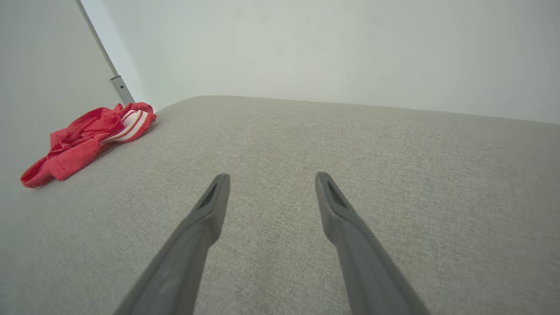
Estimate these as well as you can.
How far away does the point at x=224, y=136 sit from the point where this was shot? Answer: 32.5cm or so.
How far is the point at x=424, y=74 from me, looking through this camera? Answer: Its depth is about 44.1cm.
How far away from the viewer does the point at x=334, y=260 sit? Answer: It's about 15.6cm away.
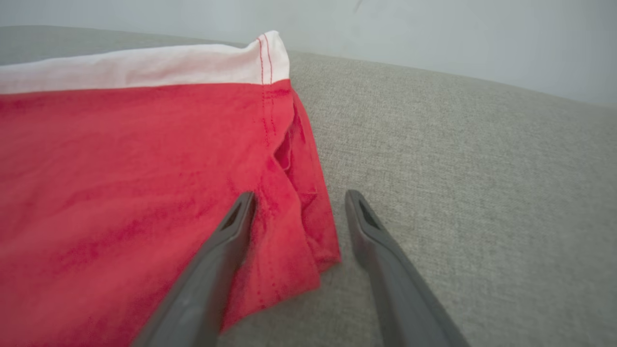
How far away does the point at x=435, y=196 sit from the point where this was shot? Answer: 10.1cm or so.
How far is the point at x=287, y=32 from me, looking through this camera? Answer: Its depth is about 36.5cm.
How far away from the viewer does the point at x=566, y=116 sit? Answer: It's about 13.7cm away.
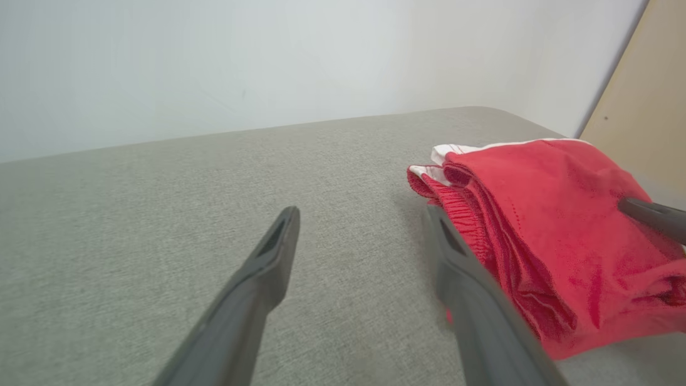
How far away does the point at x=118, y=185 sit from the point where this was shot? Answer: 25.6cm or so.
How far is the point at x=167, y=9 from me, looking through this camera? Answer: Its depth is about 43.3cm.
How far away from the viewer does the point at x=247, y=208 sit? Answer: It's about 24.1cm away.
